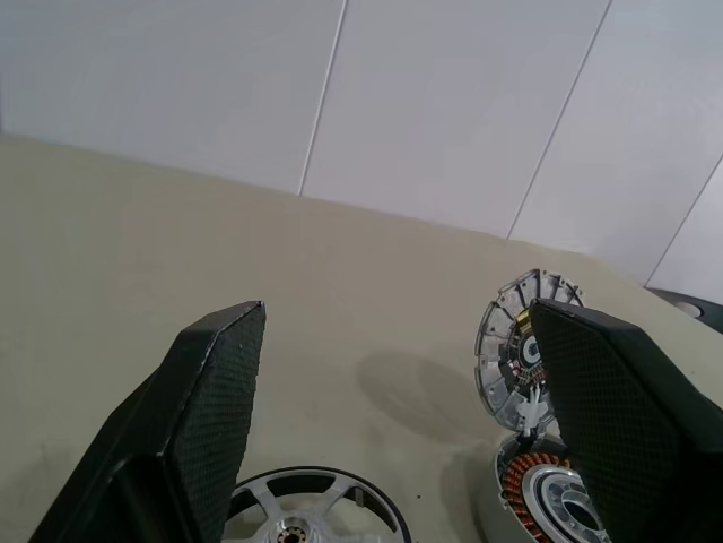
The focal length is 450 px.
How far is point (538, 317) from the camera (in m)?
0.101
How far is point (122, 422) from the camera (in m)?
0.061
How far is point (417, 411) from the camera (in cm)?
28.4
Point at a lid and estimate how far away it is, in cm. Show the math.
Position in the image: (508, 372)
Edge pixels: (503, 425), (542, 270)
Size in pixels = sqrt((542 - 503)^2 + (425 - 270)^2) = 160 px
True size: about 8.6 cm
Distance from the camera = focal length * true size / size in pixels = 450 * 8.6 / 160 = 24.2 cm
